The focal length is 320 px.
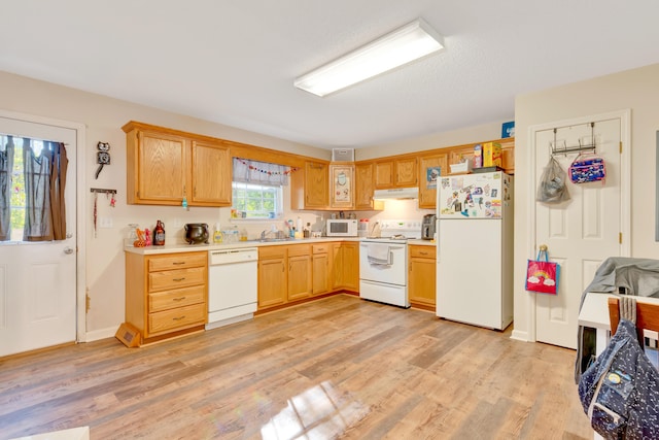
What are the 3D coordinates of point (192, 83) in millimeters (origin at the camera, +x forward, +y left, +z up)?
(3004, 1294, 1280)

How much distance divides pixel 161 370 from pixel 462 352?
2.59 meters

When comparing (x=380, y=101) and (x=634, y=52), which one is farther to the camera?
(x=380, y=101)

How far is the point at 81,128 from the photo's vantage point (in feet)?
10.4

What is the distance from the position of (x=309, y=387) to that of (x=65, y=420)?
1498mm

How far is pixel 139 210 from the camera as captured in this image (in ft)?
11.7

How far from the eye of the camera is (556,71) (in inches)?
108

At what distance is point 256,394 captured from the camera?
223cm

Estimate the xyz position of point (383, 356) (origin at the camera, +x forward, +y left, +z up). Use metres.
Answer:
(2.84, -0.48, -1.21)

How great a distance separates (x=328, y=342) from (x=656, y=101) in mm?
3494

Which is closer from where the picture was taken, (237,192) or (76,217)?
(76,217)

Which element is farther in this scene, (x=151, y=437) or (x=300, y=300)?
(x=300, y=300)

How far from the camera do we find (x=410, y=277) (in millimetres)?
4324

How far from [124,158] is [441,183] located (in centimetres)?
360

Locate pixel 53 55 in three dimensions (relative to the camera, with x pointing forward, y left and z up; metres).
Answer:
(2.49, 2.16, 1.29)

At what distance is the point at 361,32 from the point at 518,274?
277 cm

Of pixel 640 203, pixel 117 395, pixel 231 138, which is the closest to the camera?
pixel 117 395

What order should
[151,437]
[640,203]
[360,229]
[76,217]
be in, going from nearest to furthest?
1. [151,437]
2. [640,203]
3. [76,217]
4. [360,229]

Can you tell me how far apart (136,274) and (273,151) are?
2351 millimetres

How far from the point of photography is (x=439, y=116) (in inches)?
156

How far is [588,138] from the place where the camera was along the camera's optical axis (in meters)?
2.88

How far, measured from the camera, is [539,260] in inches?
123

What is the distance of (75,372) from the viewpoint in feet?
8.32
